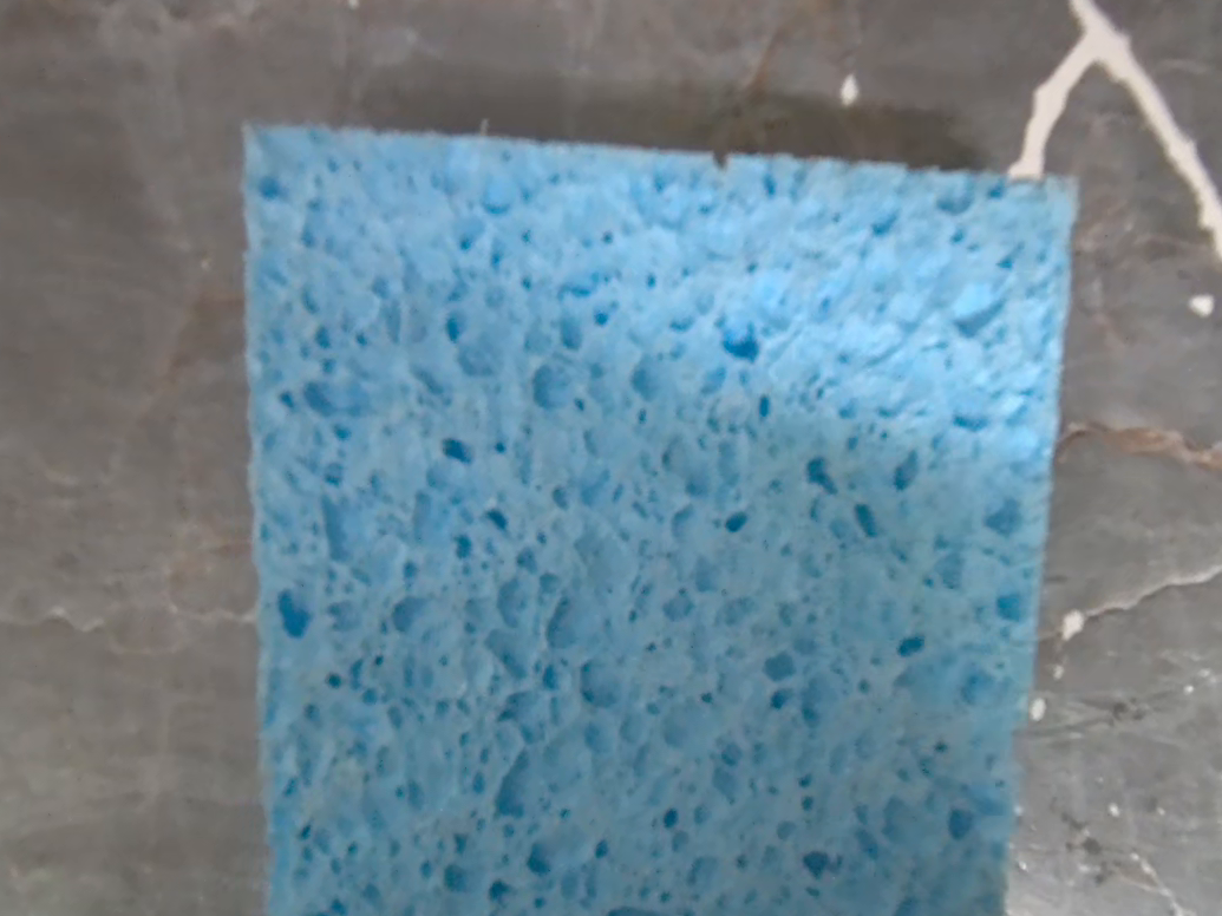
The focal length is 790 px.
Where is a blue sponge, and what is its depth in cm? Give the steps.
Location: (659, 404)
Edges: (262, 717), (1019, 717)
Span in pixels = 1019 - 262 = 757 px
True span ≈ 7.1 cm
Depth = focal length × true span / span in pixels = 790 × 7.1 / 757 = 7.4 cm
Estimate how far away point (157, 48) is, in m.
0.082
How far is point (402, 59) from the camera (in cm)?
8.3
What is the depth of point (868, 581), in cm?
7.3
